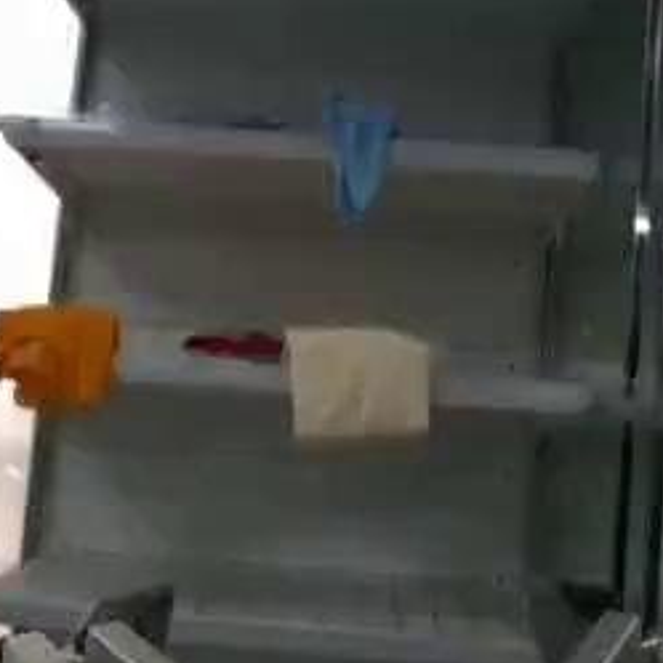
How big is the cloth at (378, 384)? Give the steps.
True size ≈ 19.3 cm
Opposite edges: (291, 384), (430, 384)
Size in the image = 430 - 291 = 139 px
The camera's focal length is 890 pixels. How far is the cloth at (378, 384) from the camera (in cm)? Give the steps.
Depth = focal length * true size / size in the image = 890 * 19.3 / 139 = 123.6 cm
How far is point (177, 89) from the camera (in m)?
1.671
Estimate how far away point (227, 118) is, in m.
1.665
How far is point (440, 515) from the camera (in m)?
1.585
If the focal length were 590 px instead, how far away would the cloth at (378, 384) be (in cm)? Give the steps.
Depth = focal length * true size / size in the image = 590 * 19.3 / 139 = 81.9 cm
